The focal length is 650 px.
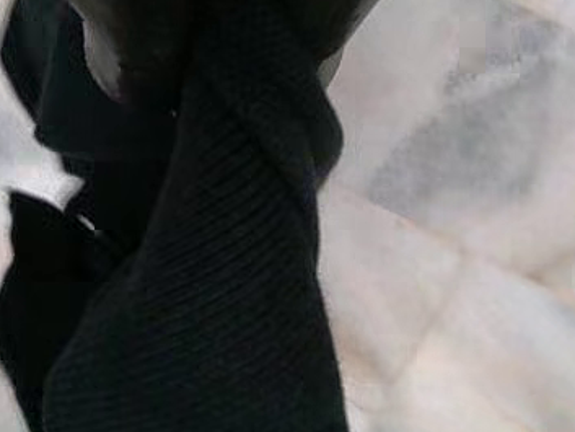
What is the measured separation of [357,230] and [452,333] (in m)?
0.162

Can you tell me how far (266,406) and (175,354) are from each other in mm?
12

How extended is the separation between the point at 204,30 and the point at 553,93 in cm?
72.2

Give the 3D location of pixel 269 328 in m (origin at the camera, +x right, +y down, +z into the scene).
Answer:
(-0.002, 0.012, 0.071)

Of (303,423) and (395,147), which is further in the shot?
(395,147)

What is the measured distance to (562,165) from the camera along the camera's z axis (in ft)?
2.423

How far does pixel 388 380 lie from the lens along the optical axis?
0.743m

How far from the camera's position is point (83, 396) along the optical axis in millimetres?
75

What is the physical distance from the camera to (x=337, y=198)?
0.687 metres

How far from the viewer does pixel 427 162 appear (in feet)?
2.301

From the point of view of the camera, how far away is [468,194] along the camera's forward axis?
2.362 ft

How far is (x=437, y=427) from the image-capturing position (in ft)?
2.520

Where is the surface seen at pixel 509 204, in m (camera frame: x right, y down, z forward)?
(0.236, -0.014, 0.734)

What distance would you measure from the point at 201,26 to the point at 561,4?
727 millimetres

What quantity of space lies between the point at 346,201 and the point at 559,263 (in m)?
0.257

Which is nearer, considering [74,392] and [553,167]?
[74,392]

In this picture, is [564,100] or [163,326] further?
[564,100]

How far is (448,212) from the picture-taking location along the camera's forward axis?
0.719 meters

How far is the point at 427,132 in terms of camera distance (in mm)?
694

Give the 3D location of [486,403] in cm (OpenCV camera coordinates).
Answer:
(21.9, 20.8, 77.6)
